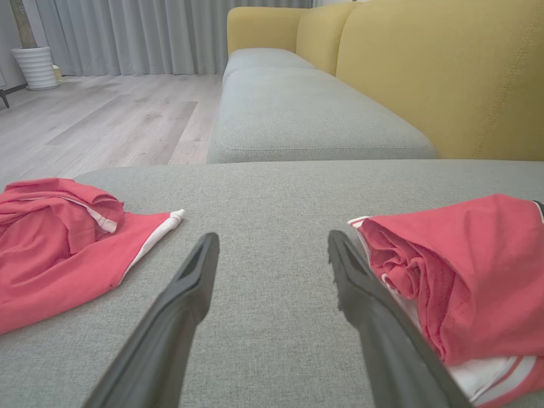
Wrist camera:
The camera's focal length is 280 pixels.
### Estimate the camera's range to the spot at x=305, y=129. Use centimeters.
68 centimeters or so.

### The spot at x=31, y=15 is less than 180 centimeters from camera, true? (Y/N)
N

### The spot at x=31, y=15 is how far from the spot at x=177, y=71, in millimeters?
Straight line: 1531 millimeters.

